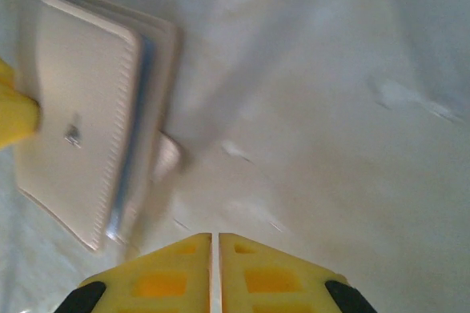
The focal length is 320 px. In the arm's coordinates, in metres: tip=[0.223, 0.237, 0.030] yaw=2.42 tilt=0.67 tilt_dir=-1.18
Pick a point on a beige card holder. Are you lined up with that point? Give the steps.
Beige card holder: pixel (86, 166)
Spot straight below the gripper: (250, 222)
Gap right in the image ≈ -0.070 m
Gap up in the image ≈ 0.013 m
Image right, in the arm's axes = (cos(yaw), sin(yaw)) = (cos(2.42), sin(2.42)) = (-0.751, 0.661)
Image up, in the arm's axes = (-sin(yaw), cos(yaw)) = (-0.661, -0.751)
Move = gap right · image right + gap up · image up = -0.070 · (-0.751, 0.661) + 0.013 · (-0.661, -0.751) = (0.044, -0.056) m
Target = tip + move = (0.223, 0.237) + (0.044, -0.056) = (0.267, 0.181) m
Length of the move = √(0.044² + (-0.056)²) = 0.071 m
Lined up (within 0.02 m)? 0.071 ≥ 0.02, so no
